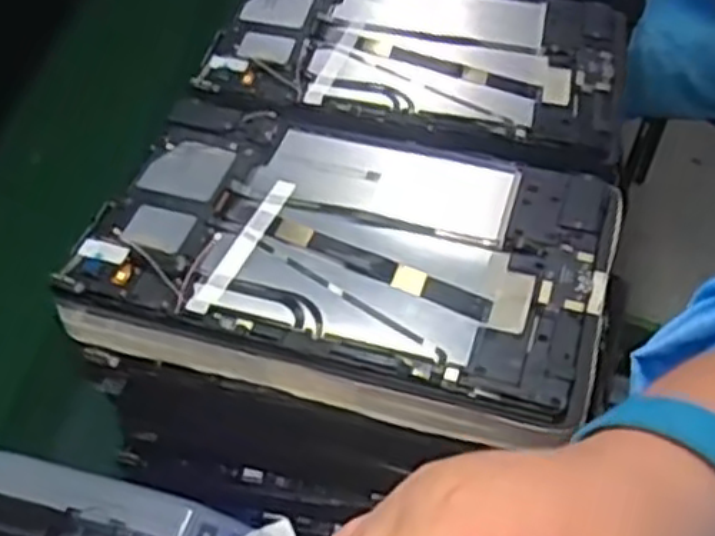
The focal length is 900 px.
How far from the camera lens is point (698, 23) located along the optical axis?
1.136 meters

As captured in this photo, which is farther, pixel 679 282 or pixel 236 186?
pixel 679 282

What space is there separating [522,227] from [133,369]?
0.642 feet

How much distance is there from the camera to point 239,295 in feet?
1.348

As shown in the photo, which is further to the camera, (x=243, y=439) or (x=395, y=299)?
(x=243, y=439)

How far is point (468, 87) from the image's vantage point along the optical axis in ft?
1.730

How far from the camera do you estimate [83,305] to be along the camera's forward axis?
0.412m

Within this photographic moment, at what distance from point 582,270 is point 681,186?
1395 millimetres

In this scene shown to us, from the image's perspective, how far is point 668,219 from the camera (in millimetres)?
1729

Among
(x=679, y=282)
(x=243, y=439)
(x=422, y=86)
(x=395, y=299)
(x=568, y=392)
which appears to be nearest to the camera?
(x=568, y=392)

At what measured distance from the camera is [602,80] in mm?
535

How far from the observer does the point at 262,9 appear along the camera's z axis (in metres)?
0.573

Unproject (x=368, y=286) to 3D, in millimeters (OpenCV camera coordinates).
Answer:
(5, 9, 415)

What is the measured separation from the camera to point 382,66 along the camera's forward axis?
53.7 centimetres

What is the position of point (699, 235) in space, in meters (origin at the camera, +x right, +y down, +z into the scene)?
(0.649, -0.062, 1.718)

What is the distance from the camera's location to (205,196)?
45.5 cm

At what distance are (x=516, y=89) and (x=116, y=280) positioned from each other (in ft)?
0.846

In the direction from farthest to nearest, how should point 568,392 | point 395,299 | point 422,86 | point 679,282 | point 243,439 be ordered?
point 679,282 > point 422,86 > point 243,439 > point 395,299 > point 568,392

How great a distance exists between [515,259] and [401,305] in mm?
60

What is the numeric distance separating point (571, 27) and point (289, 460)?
320mm

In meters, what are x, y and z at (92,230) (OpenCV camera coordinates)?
(-0.130, -0.018, 0.441)

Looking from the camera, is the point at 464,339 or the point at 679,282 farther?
the point at 679,282
